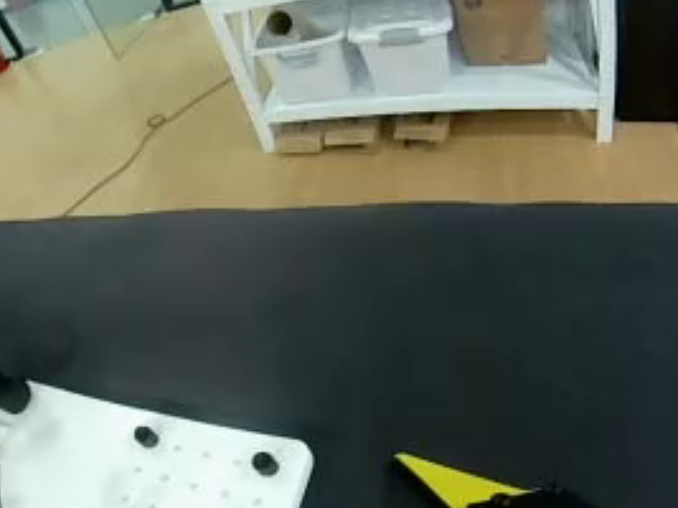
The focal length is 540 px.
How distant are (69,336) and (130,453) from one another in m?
0.134

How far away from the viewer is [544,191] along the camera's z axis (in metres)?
1.432

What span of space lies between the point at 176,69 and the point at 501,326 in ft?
8.458

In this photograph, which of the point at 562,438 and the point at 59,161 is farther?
the point at 59,161

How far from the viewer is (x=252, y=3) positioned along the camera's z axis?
1394 millimetres

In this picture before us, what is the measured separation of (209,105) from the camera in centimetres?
218.6

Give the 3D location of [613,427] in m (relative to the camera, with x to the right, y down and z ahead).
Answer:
(0.155, 0.090, 0.256)

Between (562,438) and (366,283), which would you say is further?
(366,283)

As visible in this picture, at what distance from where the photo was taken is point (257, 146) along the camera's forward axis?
1.876m

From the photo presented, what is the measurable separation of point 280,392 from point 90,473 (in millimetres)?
131

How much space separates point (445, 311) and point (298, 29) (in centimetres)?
134.5

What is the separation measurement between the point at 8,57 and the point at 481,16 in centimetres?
388.6

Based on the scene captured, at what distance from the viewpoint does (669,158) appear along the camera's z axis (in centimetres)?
140.2

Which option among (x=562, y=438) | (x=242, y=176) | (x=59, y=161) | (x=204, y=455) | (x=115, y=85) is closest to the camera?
(x=562, y=438)

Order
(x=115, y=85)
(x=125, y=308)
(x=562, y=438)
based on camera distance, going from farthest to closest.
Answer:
(x=115, y=85) > (x=125, y=308) > (x=562, y=438)

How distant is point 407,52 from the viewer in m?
1.472

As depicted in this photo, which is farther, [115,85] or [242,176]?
[115,85]

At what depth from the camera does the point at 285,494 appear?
0.863 feet

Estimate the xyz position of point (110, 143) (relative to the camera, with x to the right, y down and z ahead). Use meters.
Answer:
(-0.977, -0.496, 2.161)

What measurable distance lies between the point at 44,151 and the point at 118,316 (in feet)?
7.712

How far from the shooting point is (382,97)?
1.608 metres

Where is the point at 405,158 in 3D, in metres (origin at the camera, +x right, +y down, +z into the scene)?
(0.212, -0.294, 1.657)

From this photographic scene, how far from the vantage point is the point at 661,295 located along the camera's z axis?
11.91 inches
